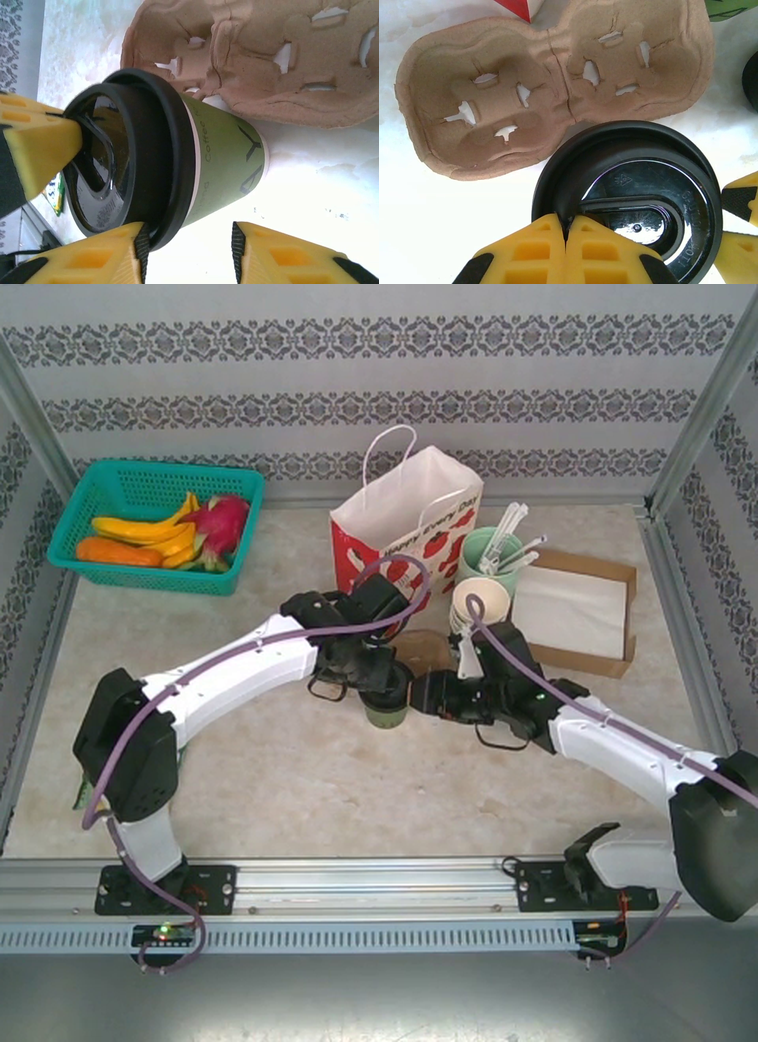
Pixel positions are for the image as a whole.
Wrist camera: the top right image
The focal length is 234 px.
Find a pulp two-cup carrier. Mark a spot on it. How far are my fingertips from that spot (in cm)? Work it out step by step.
Where the fingertips would meet: pixel (566, 228), depth: about 9.4 cm
Pulp two-cup carrier: pixel (498, 113), depth: about 19.9 cm
Forward = object depth - fingertip depth = 19.9 - 9.4 = 10.5 cm
Right of the fingertips: about -5.7 cm
Down from the fingertips: about -6.0 cm
Distance = sqrt(forward^2 + right^2 + down^2) = sqrt(10.5^2 + (-5.7)^2 + (-6.0)^2) = 13.4 cm
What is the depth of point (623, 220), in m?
0.100
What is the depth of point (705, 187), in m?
0.094
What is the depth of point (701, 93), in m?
0.166
